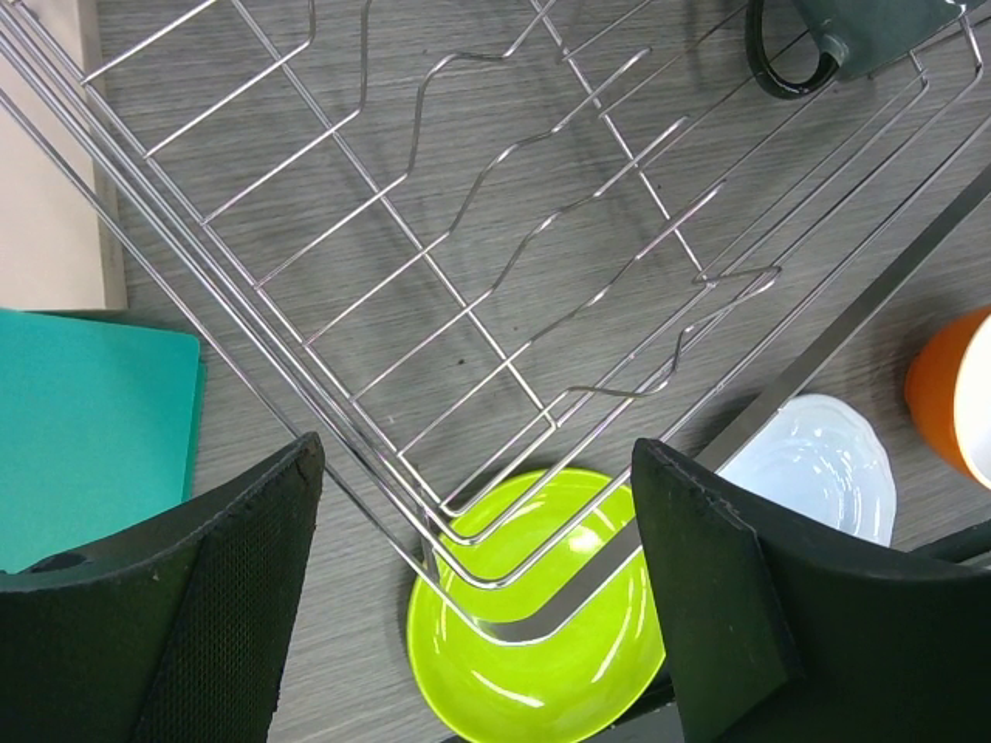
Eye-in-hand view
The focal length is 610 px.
Query: Answer right or left: which side of the gripper is the orange mug near (948, 383) on in the image?
Result: right
Query: Tell me if the lime-green plate near (555, 689) is up or down from the orange mug near (948, 383) in this photo.
Result: down
Query: Which horizontal direction in the frame leads the rack near (883, 119) to the lime-green plate near (555, 689)?
Result: left
